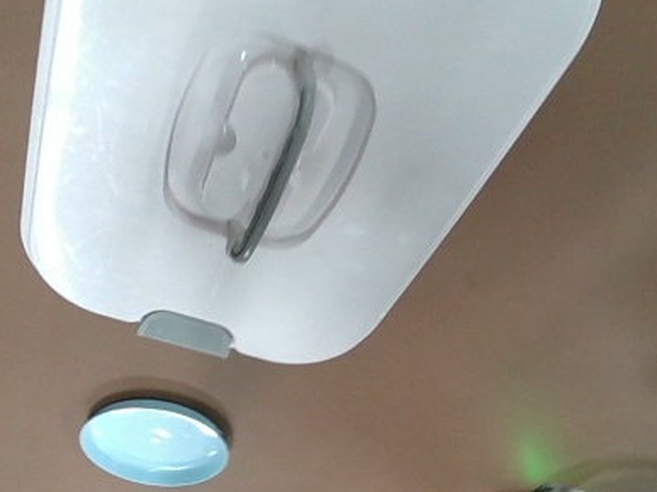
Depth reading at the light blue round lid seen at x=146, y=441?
I'd estimate 32.7in.

